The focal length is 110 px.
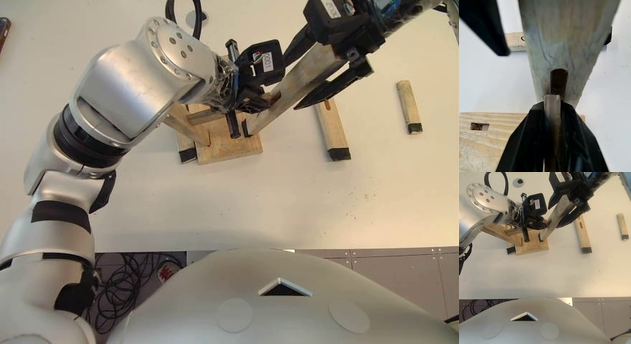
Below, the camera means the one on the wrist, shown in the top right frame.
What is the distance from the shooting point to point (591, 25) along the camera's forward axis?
5.5 centimetres

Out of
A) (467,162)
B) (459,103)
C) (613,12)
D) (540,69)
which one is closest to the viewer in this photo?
(613,12)

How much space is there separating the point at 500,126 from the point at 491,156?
0.044 metres

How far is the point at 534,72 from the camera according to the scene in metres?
0.080

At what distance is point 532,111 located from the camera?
0.074 metres

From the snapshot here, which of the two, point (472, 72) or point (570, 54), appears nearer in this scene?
point (570, 54)

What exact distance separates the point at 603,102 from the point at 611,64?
0.078m

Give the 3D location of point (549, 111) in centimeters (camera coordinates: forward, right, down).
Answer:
(7.3, 0.3, 1.8)

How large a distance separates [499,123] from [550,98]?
0.142 metres

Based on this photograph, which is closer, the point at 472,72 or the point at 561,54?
the point at 561,54

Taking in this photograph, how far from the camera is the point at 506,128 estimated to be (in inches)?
6.82

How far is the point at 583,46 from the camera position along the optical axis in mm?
61

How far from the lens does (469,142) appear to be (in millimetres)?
174

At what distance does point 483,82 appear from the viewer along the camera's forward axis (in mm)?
260

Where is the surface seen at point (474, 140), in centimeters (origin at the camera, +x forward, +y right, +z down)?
(17.3, -11.2, 8.7)

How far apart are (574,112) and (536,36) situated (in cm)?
5.2

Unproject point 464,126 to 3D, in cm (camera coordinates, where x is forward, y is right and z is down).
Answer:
(19.1, -14.0, 7.1)

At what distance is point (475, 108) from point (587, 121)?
234mm

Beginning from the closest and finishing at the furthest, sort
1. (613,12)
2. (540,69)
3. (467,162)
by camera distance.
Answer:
(613,12) < (540,69) < (467,162)

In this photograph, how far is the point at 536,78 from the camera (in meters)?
0.084

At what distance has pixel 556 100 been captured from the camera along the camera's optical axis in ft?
0.245

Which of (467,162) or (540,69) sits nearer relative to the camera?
(540,69)

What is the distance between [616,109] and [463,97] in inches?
12.75
